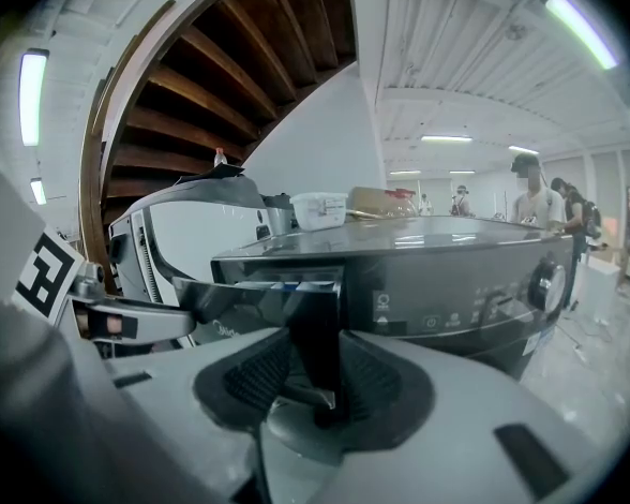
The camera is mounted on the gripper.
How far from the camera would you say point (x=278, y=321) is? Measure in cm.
10.9 cm.

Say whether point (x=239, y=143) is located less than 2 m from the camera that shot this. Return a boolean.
True

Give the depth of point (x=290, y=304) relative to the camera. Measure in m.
0.105 m.

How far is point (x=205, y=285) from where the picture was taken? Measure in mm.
129 mm.

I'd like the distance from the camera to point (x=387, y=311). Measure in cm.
14.8 cm.

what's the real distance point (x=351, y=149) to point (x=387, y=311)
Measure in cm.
165.8 cm.

